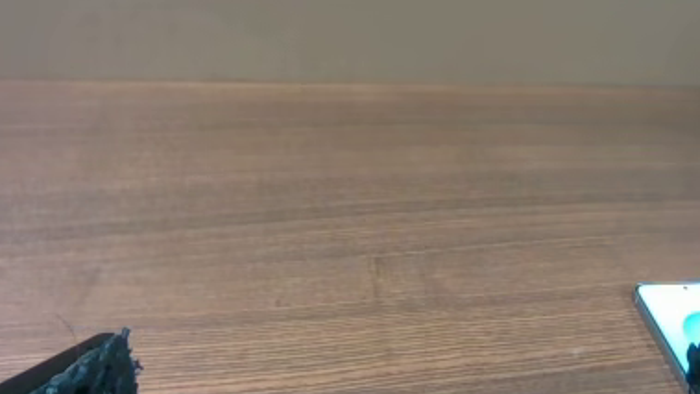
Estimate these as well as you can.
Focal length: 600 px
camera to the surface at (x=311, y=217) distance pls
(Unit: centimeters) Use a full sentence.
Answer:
The surface at (x=311, y=217) is at a depth of 42.9 centimeters.
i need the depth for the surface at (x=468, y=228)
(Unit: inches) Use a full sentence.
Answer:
The surface at (x=468, y=228) lies at roughly 16.6 inches from the camera.
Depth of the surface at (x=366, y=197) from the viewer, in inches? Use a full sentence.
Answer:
In this image, the depth of the surface at (x=366, y=197) is roughly 17.8 inches.
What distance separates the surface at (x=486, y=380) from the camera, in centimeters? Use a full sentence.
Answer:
Measured from the camera, the surface at (x=486, y=380) is 31.3 centimeters away.
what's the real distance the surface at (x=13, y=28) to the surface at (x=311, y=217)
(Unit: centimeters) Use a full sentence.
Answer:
distance from the surface at (x=13, y=28) to the surface at (x=311, y=217) is roughly 35.6 centimeters
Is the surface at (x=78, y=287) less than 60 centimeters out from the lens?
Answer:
Yes.
